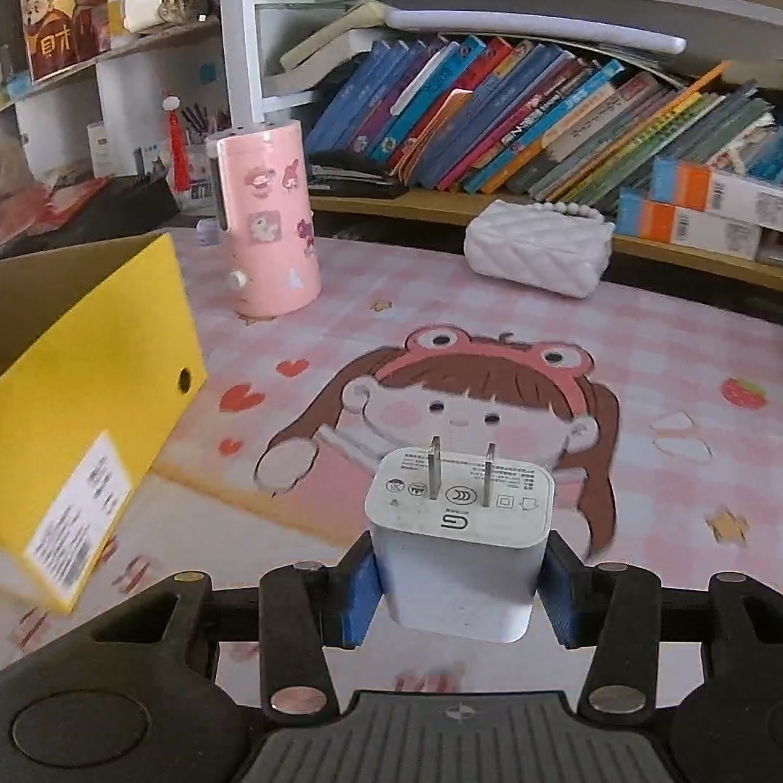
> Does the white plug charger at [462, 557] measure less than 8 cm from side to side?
yes
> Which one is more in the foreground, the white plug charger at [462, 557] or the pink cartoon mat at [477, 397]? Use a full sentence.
Out of the white plug charger at [462, 557] and the pink cartoon mat at [477, 397], closest to the camera is the white plug charger.
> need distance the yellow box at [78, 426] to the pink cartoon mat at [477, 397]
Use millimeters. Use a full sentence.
The straight-line distance between the yellow box at [78, 426] and the pink cartoon mat at [477, 397] is 240 mm.
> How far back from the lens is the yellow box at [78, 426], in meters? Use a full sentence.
Along the camera's viewing axis, the yellow box at [78, 426] is 0.227 m out.
